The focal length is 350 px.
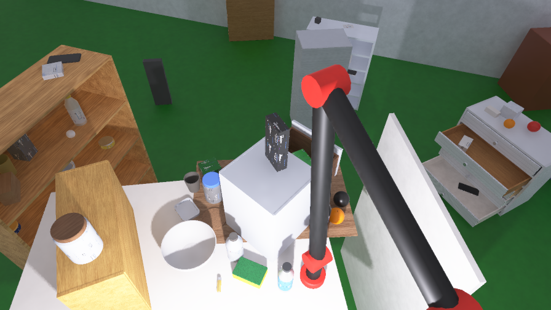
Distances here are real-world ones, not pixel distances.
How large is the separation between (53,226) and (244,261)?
2.012 ft

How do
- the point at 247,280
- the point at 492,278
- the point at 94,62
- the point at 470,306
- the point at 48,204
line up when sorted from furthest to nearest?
the point at 492,278 > the point at 94,62 > the point at 48,204 > the point at 247,280 > the point at 470,306

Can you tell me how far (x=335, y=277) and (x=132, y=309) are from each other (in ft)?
2.243

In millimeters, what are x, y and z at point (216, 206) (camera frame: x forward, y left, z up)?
(1434, 244, -214)

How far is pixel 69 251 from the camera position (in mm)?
885

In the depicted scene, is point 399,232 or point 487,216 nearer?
point 399,232

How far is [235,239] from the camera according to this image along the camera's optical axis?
1.185 m

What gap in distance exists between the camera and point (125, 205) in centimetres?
125.1

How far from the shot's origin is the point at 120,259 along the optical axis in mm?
957

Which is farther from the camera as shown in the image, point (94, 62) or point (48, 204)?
point (94, 62)

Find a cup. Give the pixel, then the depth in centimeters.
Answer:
(192, 179), 148.2 centimeters

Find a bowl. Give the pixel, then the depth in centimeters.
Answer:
(189, 245), 131.1 centimeters

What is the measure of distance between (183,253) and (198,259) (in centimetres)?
6.3

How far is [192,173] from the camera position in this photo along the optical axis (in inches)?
57.51

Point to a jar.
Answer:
(212, 187)

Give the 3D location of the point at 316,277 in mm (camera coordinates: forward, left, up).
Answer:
(1193, -140, -420)

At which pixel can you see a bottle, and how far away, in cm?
(234,247), 120.0 cm

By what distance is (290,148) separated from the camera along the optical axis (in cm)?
143.3

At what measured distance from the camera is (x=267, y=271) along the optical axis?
1.242 metres

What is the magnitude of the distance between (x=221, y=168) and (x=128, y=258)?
59.8 cm

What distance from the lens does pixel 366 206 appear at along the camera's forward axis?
174.9 cm
